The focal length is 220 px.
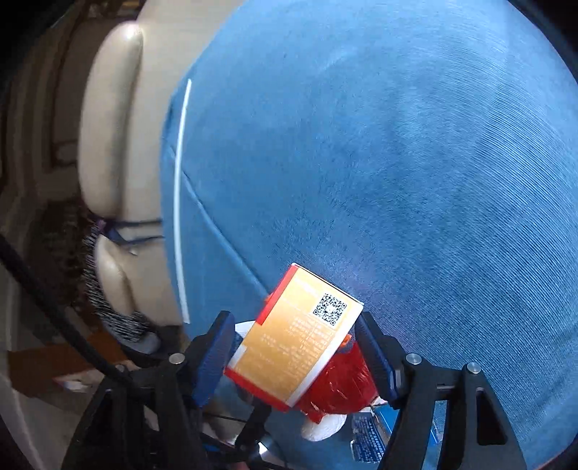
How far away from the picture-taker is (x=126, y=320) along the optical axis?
2.356 ft

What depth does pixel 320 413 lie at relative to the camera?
0.432 feet

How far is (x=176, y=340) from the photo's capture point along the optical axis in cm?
107.0

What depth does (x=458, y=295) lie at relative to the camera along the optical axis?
0.103 m

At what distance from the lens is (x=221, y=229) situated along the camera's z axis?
28.2 centimetres

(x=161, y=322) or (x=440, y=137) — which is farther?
(x=161, y=322)

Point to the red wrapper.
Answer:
[339,386]

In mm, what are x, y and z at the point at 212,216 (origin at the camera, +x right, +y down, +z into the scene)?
(-113, -55, 295)

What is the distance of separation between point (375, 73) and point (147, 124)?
51.3 centimetres

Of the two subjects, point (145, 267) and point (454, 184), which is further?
point (145, 267)

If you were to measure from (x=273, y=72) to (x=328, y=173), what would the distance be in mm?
132

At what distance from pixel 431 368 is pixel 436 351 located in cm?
7.0

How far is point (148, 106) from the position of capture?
1.115 ft

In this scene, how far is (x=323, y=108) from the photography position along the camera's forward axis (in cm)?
14.2

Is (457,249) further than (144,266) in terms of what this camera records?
No

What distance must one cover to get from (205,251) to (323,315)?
271 mm

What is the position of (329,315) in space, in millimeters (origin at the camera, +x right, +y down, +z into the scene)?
(19, 32, 114)

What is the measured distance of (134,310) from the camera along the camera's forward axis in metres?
0.788
